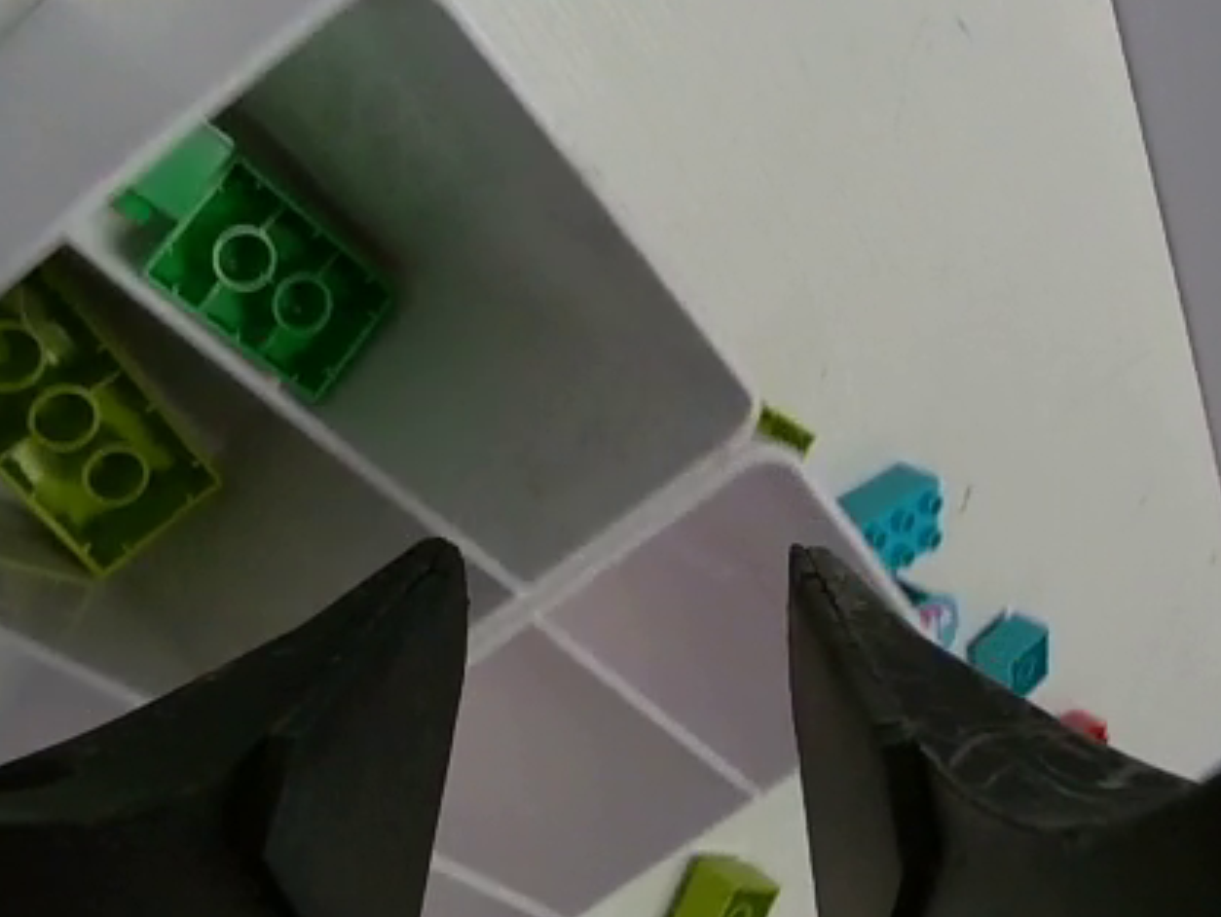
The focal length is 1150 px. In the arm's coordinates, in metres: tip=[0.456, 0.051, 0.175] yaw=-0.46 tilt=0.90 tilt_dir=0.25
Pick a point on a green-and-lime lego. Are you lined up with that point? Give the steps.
Green-and-lime lego: at (27, 378)
Where the gripper would land if lowered straight down: (192, 354)
Gap right in the picture ~ -0.034 m
Gap up in the picture ~ 0.004 m
Picture right, in the arm's axes = (cos(yaw), sin(yaw)) = (cos(-0.46), sin(-0.46)) = (0.896, -0.444)
Picture up, in the arm's axes = (-sin(yaw), cos(yaw)) = (0.444, 0.896)
Move = gap right * picture right + gap up * picture up = -0.034 * (0.896, -0.444) + 0.004 * (0.444, 0.896) = (-0.029, 0.019) m
Target = tip + move = (0.456, 0.051) + (-0.029, 0.019) = (0.427, 0.070) m
Length of the move = sqrt((-0.029)**2 + 0.019**2) = 0.035 m
Lined up (within 0.02 m)? 0.035 >= 0.02, so no
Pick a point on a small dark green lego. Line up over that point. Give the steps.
Small dark green lego: at (722, 903)
Where the gripper would land if lowered straight down: (192, 354)
Gap right in the picture ~ 0.165 m
Gap up in the picture ~ -0.246 m
Picture right, in the arm's axes = (cos(yaw), sin(yaw)) = (cos(-0.46), sin(-0.46)) = (0.896, -0.444)
Picture up, in the arm's axes = (-sin(yaw), cos(yaw)) = (0.444, 0.896)
Move = gap right * picture right + gap up * picture up = 0.165 * (0.896, -0.444) + (-0.246) * (0.444, 0.896) = (0.039, -0.294) m
Target = tip + move = (0.456, 0.051) + (0.039, -0.294) = (0.495, -0.243) m
Length of the move = sqrt(0.039**2 + (-0.294)**2) = 0.297 m
Lined up before the move (within 0.02 m)? 0.297 >= 0.02, so no
